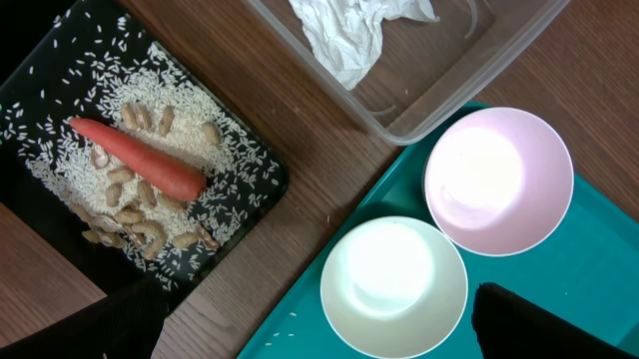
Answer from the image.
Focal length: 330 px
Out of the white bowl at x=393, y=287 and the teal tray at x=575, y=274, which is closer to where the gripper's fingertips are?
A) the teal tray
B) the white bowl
B
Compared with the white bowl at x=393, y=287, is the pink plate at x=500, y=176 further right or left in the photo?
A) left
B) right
B
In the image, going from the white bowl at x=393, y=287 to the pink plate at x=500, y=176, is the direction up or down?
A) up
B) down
A
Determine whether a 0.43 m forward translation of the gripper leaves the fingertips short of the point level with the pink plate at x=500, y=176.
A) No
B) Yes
A
